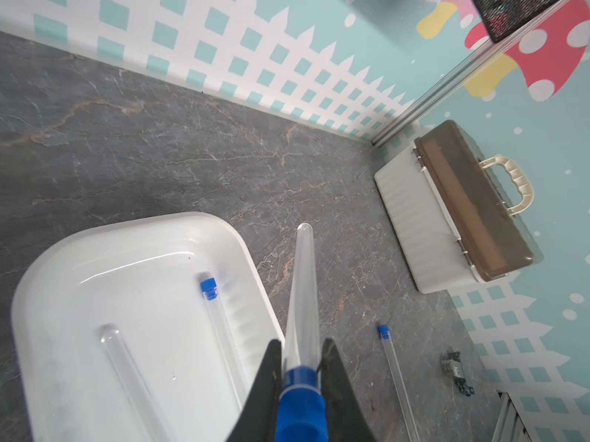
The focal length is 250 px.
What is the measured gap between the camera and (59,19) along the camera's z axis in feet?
0.999

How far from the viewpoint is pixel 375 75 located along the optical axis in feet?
1.886

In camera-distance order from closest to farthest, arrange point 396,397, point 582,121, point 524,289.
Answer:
1. point 396,397
2. point 582,121
3. point 524,289

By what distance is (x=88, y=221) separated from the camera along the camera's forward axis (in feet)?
0.788

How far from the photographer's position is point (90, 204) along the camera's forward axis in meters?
0.247

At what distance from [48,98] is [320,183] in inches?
15.70

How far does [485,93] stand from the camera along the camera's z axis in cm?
61.4

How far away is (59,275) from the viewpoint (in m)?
0.165

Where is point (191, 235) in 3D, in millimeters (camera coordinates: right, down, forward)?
(-103, 13, 251)

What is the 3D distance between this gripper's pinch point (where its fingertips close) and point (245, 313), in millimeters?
189

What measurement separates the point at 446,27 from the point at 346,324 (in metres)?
0.614

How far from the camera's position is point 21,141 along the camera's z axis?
0.234 m

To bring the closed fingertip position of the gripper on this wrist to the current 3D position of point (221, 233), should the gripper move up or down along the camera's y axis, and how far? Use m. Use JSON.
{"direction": "up", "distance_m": 0.037}

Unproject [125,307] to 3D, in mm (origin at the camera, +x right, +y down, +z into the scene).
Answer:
(-152, 73, 227)

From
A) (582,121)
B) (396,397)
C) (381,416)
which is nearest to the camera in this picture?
(381,416)

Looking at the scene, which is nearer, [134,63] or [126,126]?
[126,126]

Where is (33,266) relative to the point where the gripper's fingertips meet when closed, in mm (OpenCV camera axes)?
(-165, -22, 61)

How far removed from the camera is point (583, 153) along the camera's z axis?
19.53 inches

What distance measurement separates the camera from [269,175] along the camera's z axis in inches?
16.53

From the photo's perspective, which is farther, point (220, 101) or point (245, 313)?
point (220, 101)

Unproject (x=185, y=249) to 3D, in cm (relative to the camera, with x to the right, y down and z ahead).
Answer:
(-11.6, 2.8, 26.6)

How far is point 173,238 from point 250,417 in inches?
8.17

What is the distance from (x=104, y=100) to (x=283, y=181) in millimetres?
261

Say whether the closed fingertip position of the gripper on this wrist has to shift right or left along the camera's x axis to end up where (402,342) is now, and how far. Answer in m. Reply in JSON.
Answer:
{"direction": "right", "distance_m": 0.195}

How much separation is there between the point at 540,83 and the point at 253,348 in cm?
77.8

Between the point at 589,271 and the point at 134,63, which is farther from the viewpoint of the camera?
the point at 589,271

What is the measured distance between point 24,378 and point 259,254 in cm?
23.0
